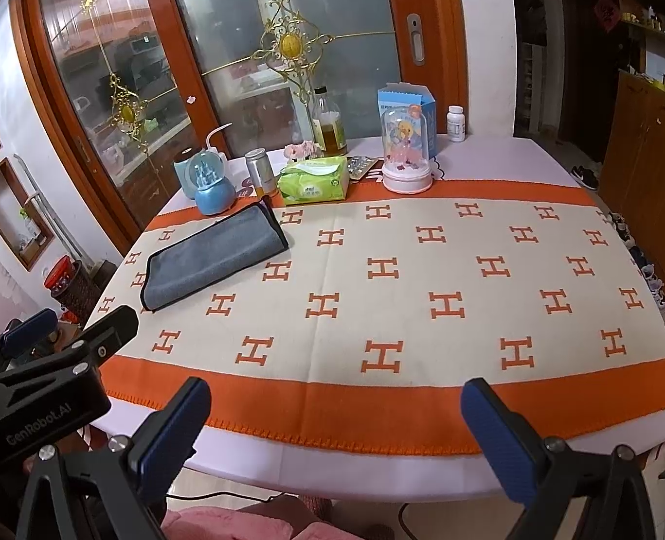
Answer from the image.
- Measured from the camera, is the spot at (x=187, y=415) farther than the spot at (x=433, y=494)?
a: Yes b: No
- b
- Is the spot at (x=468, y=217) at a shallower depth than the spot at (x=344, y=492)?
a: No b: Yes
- a
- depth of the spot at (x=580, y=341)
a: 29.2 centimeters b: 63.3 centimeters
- a
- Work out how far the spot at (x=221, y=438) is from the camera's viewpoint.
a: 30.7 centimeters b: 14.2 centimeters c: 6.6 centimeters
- a
